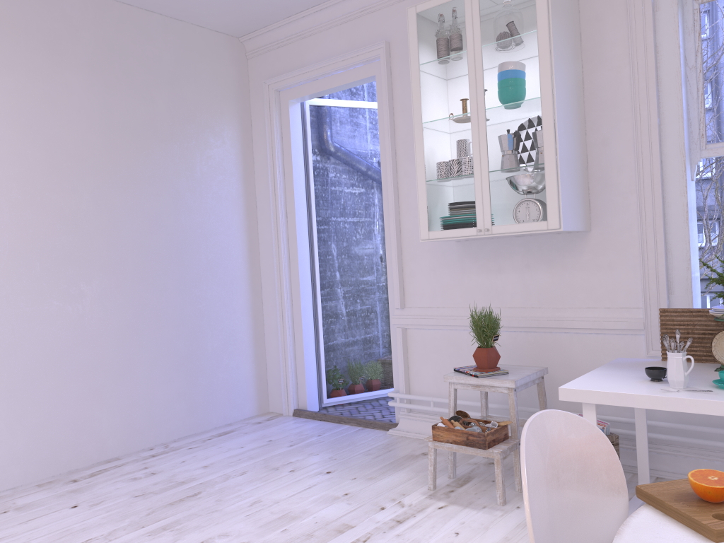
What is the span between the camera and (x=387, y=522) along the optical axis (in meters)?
2.74

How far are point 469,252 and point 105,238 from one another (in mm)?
2271

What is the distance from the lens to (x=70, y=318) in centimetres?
377

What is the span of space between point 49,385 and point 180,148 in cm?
179

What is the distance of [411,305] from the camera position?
13.3 feet

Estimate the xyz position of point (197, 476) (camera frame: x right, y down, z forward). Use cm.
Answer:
(-92, 115, 350)

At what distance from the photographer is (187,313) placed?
4.40m

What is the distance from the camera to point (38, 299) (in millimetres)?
3628

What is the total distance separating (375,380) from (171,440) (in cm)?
167

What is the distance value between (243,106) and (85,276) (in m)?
1.84

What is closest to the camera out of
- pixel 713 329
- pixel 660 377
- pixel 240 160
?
pixel 660 377

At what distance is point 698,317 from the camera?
8.91 feet

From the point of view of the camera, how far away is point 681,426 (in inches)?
119

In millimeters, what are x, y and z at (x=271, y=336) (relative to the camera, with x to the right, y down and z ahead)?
(-712, 512, 4910)

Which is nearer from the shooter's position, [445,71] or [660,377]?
[660,377]

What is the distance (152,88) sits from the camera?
4.25 meters

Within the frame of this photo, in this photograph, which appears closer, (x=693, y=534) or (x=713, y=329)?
(x=693, y=534)

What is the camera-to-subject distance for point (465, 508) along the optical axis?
2848 mm

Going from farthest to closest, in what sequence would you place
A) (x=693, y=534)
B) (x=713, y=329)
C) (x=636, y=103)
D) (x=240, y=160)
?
(x=240, y=160) → (x=636, y=103) → (x=713, y=329) → (x=693, y=534)

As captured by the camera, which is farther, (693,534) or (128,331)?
(128,331)

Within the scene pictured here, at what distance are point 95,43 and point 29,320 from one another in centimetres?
177

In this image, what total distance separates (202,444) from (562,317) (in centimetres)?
244

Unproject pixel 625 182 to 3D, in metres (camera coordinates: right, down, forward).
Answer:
(1.34, -0.45, 3.18)
